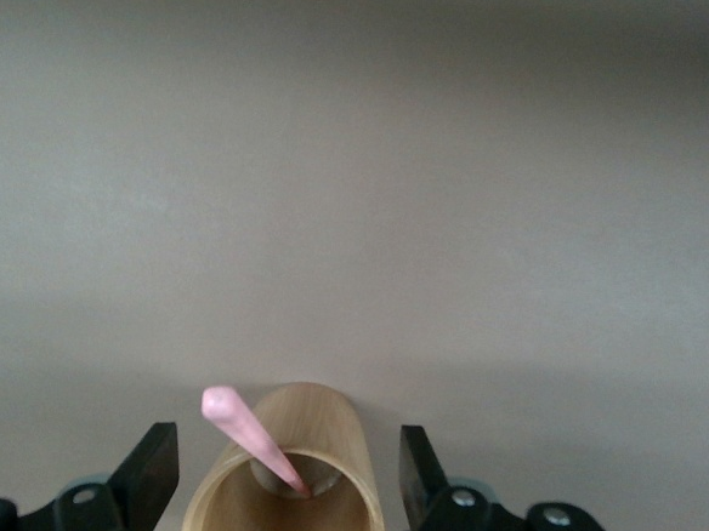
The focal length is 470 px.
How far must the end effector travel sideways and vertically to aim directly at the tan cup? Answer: Left 31 mm, down 79 mm.
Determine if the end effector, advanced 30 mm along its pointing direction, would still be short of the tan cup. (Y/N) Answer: Y.
